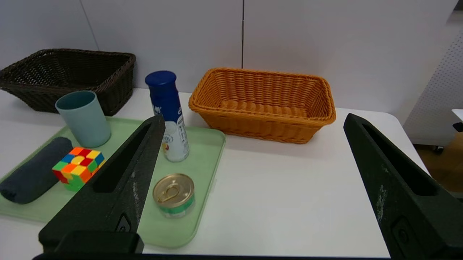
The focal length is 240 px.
| the orange basket at (262, 104) span (m) | 0.288 |
